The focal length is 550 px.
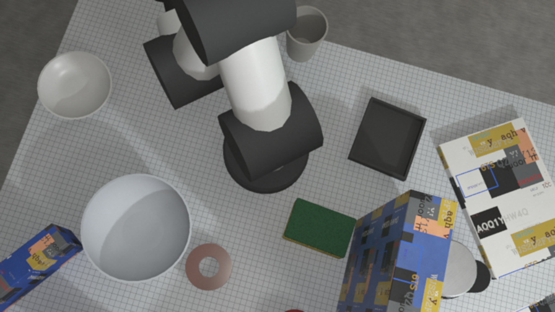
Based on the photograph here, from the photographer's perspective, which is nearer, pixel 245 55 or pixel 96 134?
pixel 245 55

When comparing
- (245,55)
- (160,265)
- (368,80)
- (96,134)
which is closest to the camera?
(245,55)

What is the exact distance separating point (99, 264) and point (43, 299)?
0.114m

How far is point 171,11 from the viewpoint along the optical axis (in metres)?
0.780

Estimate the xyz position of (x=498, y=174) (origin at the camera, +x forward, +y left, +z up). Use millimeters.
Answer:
(910, -370, -32)

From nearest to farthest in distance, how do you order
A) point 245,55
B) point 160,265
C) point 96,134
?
point 245,55, point 160,265, point 96,134

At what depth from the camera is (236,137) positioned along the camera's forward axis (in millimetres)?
721

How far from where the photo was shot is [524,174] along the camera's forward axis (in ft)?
2.999

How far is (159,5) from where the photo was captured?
955mm

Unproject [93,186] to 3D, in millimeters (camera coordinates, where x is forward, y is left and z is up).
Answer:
(872, 294, -48)

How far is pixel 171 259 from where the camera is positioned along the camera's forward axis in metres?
0.823

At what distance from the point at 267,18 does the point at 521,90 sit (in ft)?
4.545

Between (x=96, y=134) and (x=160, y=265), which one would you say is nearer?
(x=160, y=265)

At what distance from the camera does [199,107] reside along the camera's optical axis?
91.6 cm

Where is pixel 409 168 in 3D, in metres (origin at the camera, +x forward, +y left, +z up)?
(0.903, -0.218, -0.020)

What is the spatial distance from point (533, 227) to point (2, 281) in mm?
809

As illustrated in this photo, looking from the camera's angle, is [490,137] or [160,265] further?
[490,137]

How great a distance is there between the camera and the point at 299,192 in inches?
35.23

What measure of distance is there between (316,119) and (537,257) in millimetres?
447

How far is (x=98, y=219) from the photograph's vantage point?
0.832 meters

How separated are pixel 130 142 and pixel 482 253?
602 mm

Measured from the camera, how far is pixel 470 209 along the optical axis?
0.892 metres

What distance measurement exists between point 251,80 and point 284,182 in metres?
0.241
